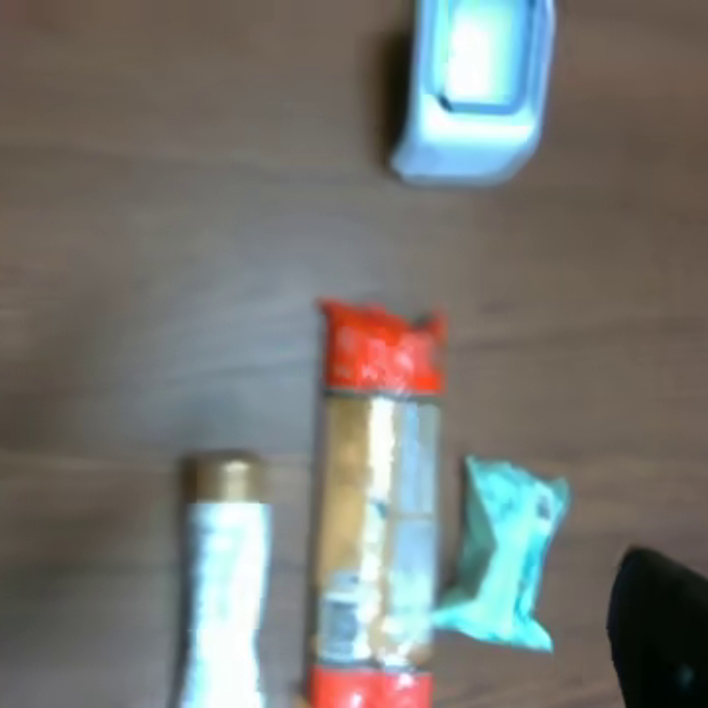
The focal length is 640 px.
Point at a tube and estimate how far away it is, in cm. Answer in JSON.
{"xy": [223, 592], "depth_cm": 38.7}
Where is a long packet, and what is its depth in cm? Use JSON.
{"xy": [378, 514], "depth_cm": 42.4}
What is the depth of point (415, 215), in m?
0.489
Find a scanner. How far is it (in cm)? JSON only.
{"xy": [476, 81], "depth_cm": 42.4}
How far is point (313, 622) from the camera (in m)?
0.436
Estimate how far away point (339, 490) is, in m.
0.433
